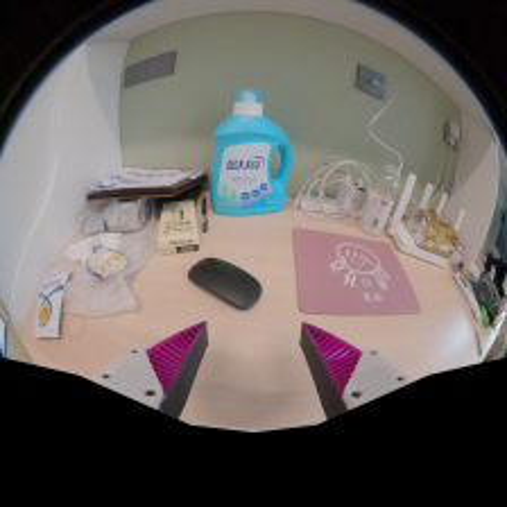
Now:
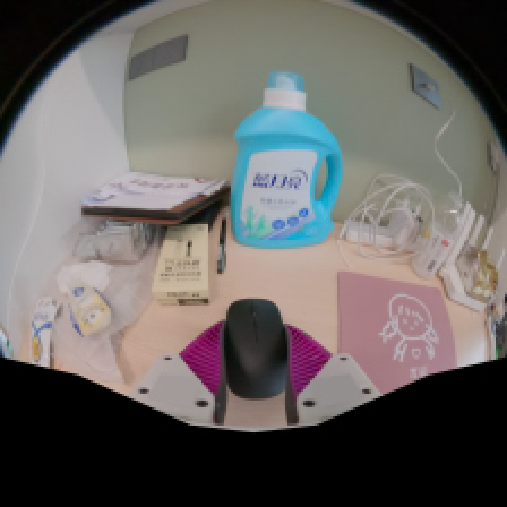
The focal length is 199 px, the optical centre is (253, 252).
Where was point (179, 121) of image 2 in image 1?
[167, 124]
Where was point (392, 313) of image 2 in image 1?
[340, 254]
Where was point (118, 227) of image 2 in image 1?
[124, 204]
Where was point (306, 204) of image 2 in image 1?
[265, 180]
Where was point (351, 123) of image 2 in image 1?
[301, 120]
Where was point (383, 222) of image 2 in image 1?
[331, 194]
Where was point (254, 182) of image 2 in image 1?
[227, 166]
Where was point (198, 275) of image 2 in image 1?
[190, 229]
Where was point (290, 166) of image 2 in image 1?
[252, 154]
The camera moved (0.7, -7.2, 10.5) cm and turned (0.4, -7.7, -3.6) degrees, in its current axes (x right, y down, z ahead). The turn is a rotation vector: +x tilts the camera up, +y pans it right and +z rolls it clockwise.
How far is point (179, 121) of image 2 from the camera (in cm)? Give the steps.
In image 1: (167, 124)
Lens distortion: too large to triangulate
Estimated depth: about 33.6 cm
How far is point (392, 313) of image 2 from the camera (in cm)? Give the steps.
In image 1: (340, 254)
Lens distortion: too large to triangulate
Estimated depth: about 22.9 cm
